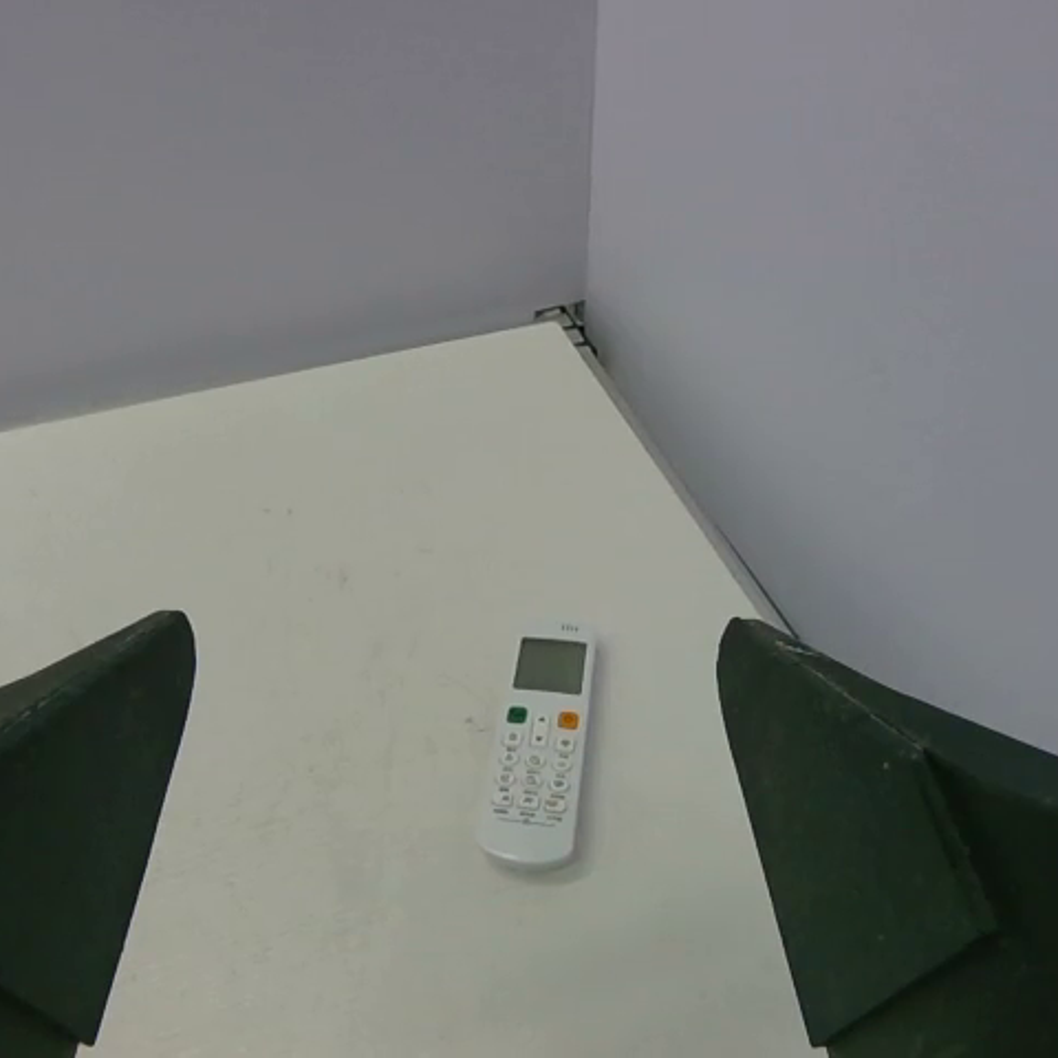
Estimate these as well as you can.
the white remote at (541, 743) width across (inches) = 1.8
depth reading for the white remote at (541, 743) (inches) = 17.0
